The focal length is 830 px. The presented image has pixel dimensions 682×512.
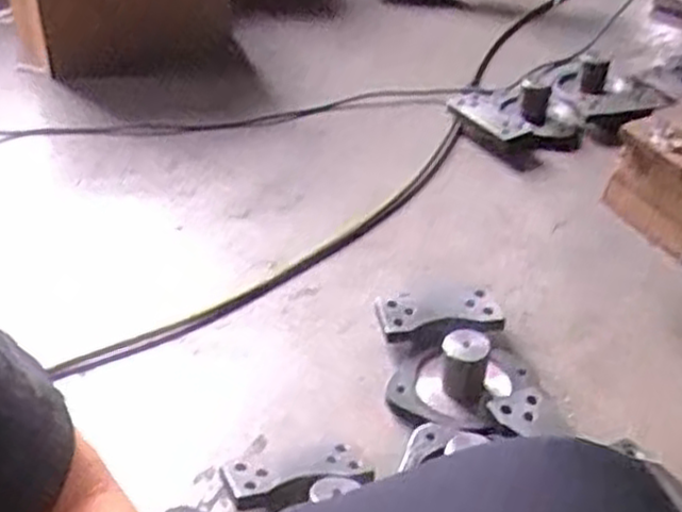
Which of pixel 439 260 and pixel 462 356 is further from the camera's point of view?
pixel 439 260

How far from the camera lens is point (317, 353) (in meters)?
1.009

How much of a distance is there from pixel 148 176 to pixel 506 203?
55.8 centimetres

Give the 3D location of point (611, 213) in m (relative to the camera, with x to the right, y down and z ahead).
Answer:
(0.338, -0.053, 1.051)

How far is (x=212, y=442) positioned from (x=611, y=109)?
937 millimetres

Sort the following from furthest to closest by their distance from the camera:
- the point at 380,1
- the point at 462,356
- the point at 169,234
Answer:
the point at 380,1, the point at 169,234, the point at 462,356

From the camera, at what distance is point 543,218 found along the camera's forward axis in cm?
116.4

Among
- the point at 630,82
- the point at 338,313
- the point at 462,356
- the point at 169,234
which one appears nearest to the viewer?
the point at 462,356

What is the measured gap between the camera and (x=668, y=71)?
1471 millimetres

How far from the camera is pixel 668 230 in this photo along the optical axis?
1.004m

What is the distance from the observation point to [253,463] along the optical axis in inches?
33.00

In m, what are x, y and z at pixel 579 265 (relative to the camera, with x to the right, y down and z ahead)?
(0.314, 0.013, 1.109)

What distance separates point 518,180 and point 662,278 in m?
0.271

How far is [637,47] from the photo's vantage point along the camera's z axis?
1853 mm

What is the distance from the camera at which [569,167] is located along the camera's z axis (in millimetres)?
1211

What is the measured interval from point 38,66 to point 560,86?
1.012 meters

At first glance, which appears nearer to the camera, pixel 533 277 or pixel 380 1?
pixel 533 277

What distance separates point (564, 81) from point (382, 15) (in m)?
0.665

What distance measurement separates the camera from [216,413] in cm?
94.3

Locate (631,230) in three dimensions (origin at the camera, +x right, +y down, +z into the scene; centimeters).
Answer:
(35.8, -3.2, 103.7)

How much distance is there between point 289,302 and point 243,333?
0.079 metres

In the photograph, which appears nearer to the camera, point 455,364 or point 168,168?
point 455,364

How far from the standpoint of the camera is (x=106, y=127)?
153.4 centimetres
